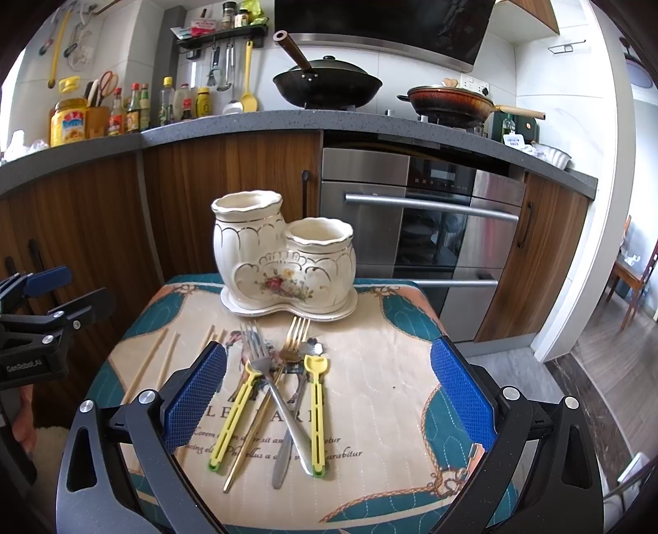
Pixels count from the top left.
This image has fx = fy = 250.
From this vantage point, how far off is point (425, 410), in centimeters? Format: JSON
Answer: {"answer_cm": 20.4}
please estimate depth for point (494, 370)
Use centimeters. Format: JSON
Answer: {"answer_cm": 82.9}
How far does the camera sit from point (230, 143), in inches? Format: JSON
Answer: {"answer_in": 19.1}
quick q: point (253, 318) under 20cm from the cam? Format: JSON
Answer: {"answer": false}
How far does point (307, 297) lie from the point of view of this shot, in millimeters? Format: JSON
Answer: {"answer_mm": 290}
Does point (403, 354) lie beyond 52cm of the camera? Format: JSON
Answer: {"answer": false}
